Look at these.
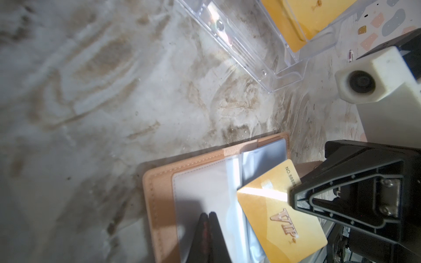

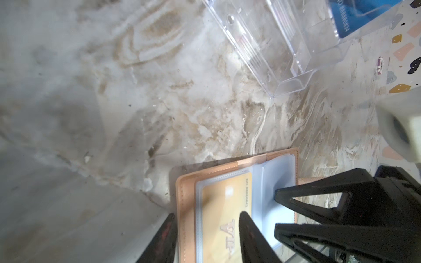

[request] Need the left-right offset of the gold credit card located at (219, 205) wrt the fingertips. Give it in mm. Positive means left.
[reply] -10
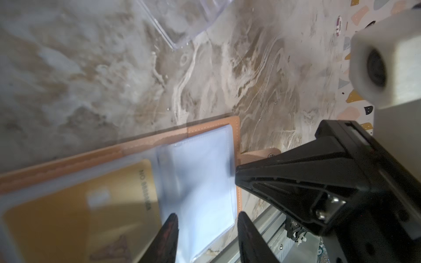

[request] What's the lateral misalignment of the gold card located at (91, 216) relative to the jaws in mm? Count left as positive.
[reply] 55
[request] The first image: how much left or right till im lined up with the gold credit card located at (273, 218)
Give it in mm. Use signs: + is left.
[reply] -57
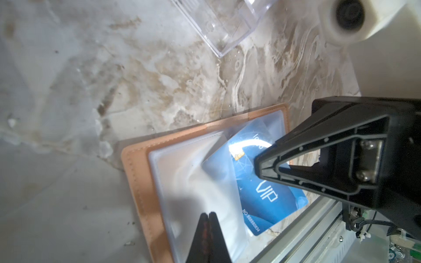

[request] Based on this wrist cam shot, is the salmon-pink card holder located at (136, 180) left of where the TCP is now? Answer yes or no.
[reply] Yes.
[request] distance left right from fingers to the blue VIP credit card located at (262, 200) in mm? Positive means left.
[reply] -46
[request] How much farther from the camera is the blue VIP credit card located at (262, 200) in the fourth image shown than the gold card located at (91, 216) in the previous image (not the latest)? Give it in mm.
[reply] 52
